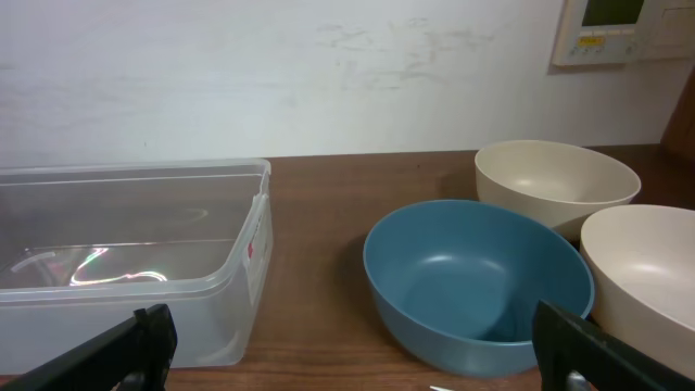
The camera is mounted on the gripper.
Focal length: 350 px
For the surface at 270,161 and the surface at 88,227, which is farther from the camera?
surface at 270,161
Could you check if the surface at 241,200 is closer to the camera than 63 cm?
yep
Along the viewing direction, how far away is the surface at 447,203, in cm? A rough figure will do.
34
